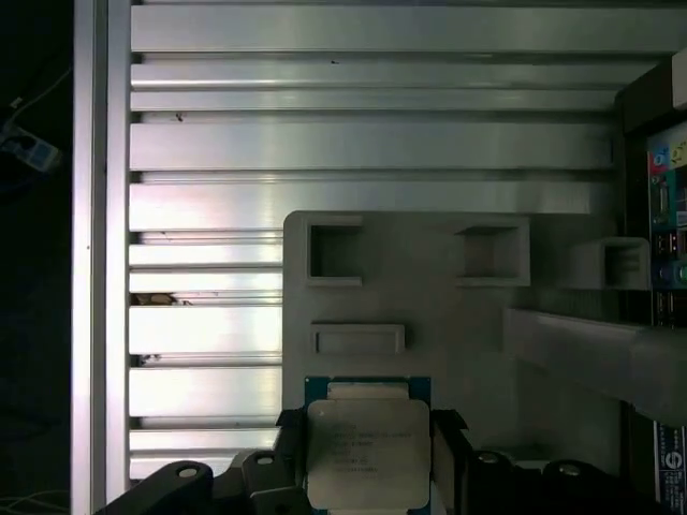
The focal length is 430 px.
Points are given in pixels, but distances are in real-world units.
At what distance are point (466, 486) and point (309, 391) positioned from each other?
0.060m

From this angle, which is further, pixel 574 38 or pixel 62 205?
pixel 62 205

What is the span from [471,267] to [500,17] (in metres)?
0.171

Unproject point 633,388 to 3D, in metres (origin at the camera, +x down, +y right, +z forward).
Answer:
(0.044, 0.101, 0.146)

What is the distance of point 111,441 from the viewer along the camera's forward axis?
0.884ft

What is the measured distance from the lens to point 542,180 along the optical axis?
0.924 ft

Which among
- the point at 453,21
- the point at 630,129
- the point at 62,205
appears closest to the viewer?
the point at 630,129

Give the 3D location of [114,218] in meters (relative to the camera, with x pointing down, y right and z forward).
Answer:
(-0.029, -0.149, 0.274)

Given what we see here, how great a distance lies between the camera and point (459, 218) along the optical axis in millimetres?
273

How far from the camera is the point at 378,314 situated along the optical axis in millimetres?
269

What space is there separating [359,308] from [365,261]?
3.0 centimetres

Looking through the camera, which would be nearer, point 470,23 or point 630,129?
point 630,129

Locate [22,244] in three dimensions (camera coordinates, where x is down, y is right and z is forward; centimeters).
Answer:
(-4.8, -82.0, 107.1)

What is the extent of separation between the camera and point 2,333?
1068 millimetres

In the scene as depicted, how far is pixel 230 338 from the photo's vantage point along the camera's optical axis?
274mm

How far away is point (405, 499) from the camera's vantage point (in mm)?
141

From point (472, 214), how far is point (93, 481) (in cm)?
29.7

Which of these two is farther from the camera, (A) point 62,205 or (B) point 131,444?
(A) point 62,205

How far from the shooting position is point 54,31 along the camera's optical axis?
109.7cm

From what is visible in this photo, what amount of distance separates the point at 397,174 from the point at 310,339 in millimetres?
121

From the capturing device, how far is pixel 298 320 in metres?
0.268

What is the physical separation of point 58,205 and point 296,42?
1060 millimetres

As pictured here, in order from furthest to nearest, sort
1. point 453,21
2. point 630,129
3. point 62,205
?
point 62,205 > point 453,21 > point 630,129
